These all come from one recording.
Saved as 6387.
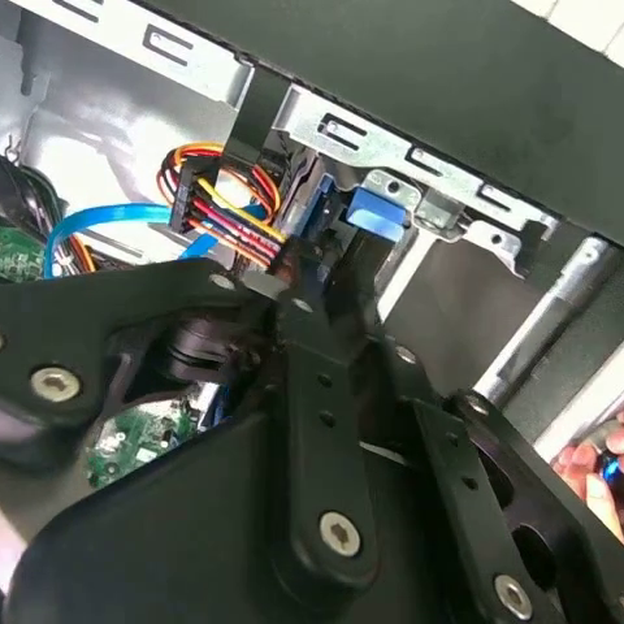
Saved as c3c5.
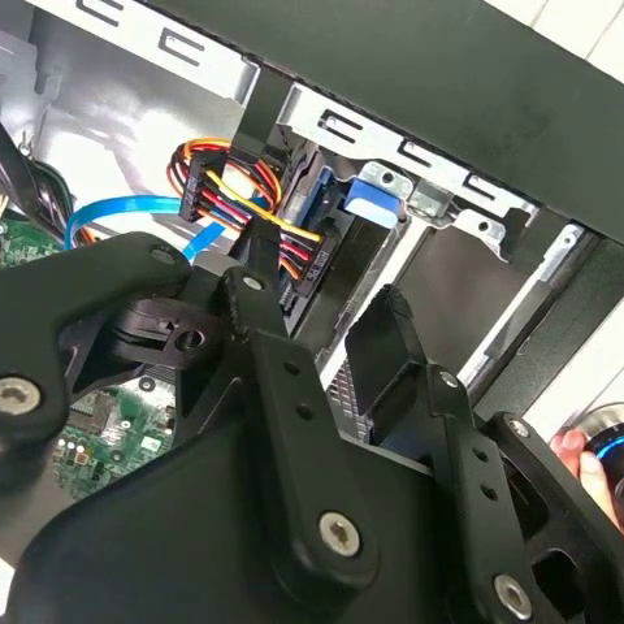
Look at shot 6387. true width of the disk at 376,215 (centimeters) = 1
